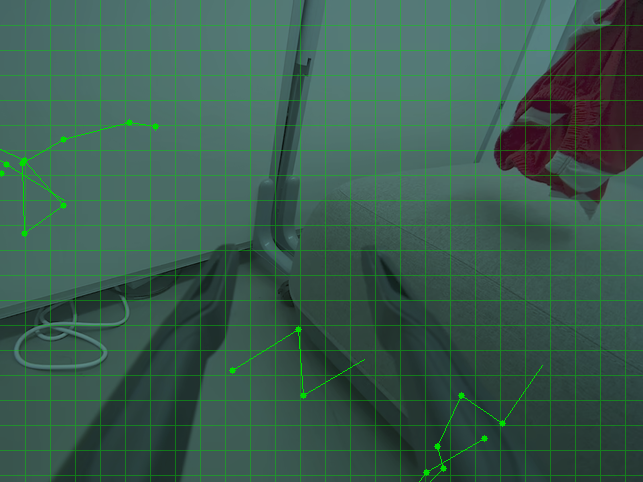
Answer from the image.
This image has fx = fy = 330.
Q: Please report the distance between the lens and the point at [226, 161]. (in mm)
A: about 645 millimetres
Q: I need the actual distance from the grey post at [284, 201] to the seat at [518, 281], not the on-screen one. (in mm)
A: about 564 millimetres
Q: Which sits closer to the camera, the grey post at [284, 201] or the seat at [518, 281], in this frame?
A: the seat
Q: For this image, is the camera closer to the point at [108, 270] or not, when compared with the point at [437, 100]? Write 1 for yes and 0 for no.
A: 1
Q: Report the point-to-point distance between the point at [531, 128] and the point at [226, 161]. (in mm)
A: about 510 millimetres
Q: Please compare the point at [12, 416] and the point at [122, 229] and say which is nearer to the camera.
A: the point at [12, 416]
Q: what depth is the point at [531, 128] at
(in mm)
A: about 396 millimetres
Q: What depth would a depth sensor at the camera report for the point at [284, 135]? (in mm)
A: about 722 millimetres
